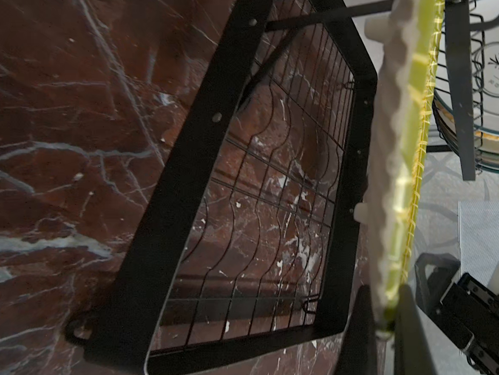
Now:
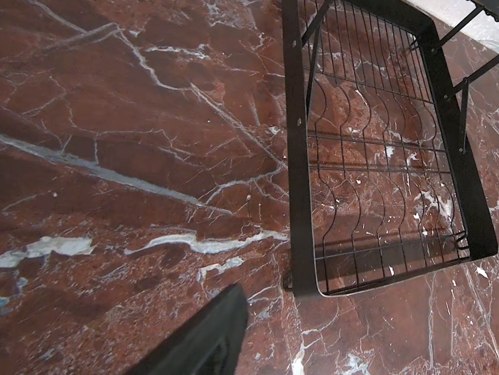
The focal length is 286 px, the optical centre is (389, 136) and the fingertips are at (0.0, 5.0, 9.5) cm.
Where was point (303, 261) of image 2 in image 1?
[132, 303]
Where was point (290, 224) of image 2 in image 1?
[134, 240]
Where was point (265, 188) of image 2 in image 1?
[111, 172]
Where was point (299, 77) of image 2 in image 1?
[244, 66]
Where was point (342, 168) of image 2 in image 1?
[230, 184]
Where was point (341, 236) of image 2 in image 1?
[190, 268]
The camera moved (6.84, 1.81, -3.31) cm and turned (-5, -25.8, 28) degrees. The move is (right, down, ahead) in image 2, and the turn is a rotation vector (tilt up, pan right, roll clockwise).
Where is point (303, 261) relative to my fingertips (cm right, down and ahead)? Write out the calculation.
Same point in image 1: (132, 303)
Lens distortion: small
With the camera's turn undone = (132, 303) rotated by (5, 25.8, -28) degrees = (381, 297)
Disparity in x = 381 − 303 = 78 px
Pixels from centre = 381 − 389 = -8 px
Depth = (focal length × move right − pixels from centre × move ahead) / disparity = (286 × 6.84 − (-8) × (-3.31)) / 78 = (1956.24 − 26.48) / 78 = 1929.76 / 78 = 24.7 cm
Right of the camera ≈ -7.4 cm
Down from the camera ≈ 10.1 cm
Offset = (right, down, depth) − fingertips = (-7.4, 10.1, 24.7) − (0.0, 5.0, 9.5) = (-7.4, 5.1, 15.2) cm
Would the fingertips close on that exact spot? no
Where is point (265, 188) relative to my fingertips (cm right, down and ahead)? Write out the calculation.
Same point in image 1: (111, 172)
Lens distortion: small
With the camera's turn undone = (111, 172) rotated by (5, 25.8, -28) degrees = (322, 211)
Disparity in x = 322 − 265 = 57 px
Pixels from centre = 322 − 389 = -67 px
Depth = (focal length × move right − pixels from centre × move ahead) / disparity = (286 × 6.84 − (-67) × (-3.31)) / 57 = (1956.24 − 221.77) / 57 = 1734.47 / 57 = 30.4 cm
Right of the camera ≈ -13.2 cm
Down from the camera ≈ 5.2 cm
Offset = (right, down, depth) − fingertips = (-13.2, 5.2, 30.4) − (0.0, 5.0, 9.5) = (-13.2, 0.2, 20.9) cm
Would the fingertips close on that exact spot? no
